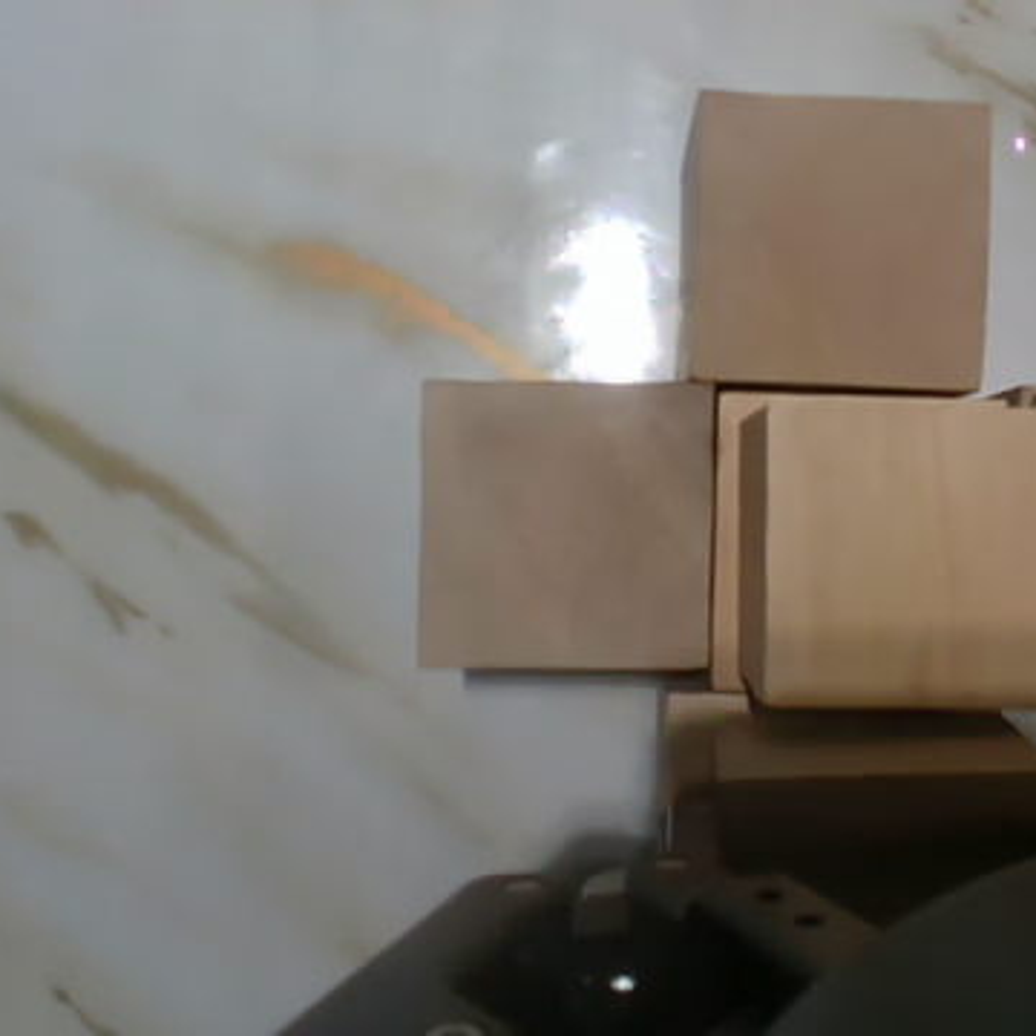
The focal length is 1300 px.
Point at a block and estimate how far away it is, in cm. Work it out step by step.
Location: (835, 182)
Edge pixels: (685, 236), (984, 249)
Size in the image = sqrt((984 - 685)**2 + (249 - 236)**2) = 299 px
Physical size ~ 5.9 cm
Depth = focal length * physical size / size in the image = 1300 * 5.9 / 299 = 25.7 cm
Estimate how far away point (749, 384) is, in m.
0.261
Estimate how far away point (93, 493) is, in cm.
31.5
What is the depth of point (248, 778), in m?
0.316
